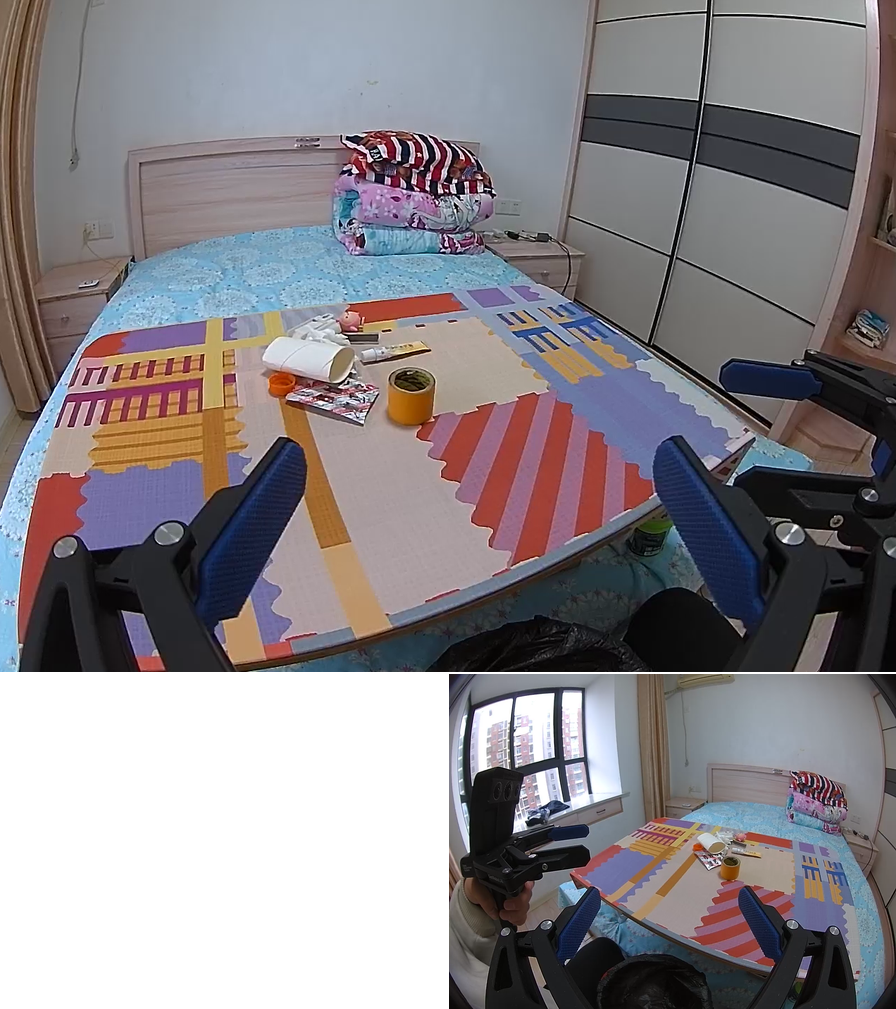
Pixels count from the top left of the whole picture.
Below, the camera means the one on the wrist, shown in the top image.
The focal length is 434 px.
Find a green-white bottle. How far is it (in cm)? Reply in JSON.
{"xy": [650, 534], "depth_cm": 56.6}
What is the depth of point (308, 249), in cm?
170.2
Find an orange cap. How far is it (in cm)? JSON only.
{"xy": [280, 385], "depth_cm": 43.6}
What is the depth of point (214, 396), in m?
0.400
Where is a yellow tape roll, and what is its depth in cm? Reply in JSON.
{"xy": [411, 396], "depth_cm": 41.0}
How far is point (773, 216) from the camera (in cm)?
147.6
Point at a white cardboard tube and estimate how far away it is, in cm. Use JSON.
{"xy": [308, 361], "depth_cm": 43.6}
